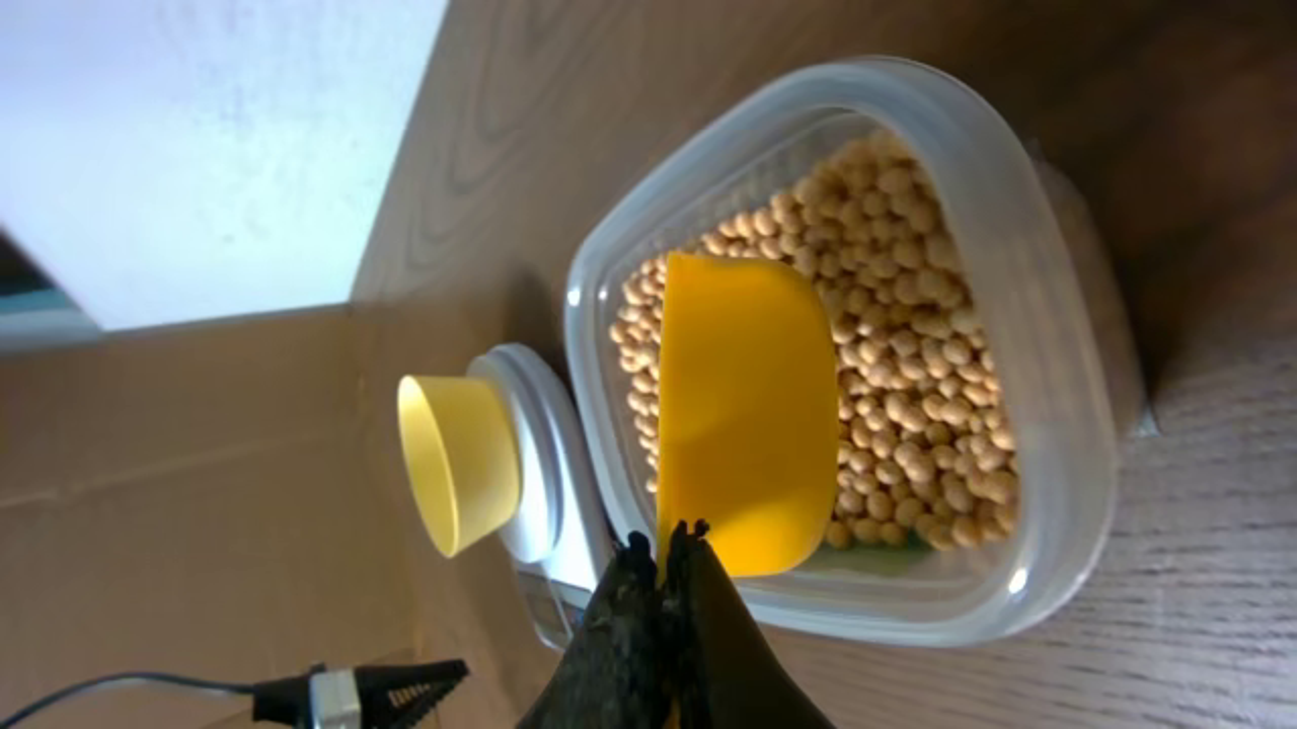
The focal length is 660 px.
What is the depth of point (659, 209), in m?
0.18
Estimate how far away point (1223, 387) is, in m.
0.14
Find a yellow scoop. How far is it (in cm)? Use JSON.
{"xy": [750, 365], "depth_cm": 10.7}
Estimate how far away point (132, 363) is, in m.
1.00
